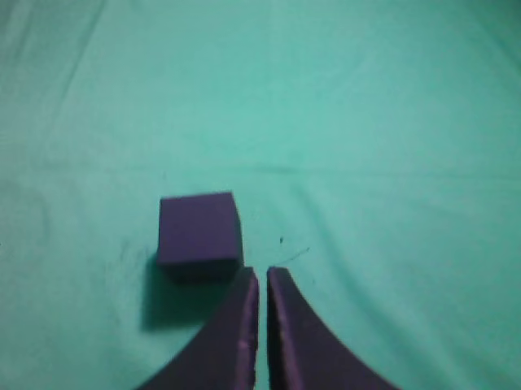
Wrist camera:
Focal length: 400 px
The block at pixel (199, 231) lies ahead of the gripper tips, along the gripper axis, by 0.155 m.
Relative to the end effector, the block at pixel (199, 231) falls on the left.
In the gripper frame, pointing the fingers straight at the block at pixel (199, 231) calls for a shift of 0.041 m to the left and 0.084 m down.
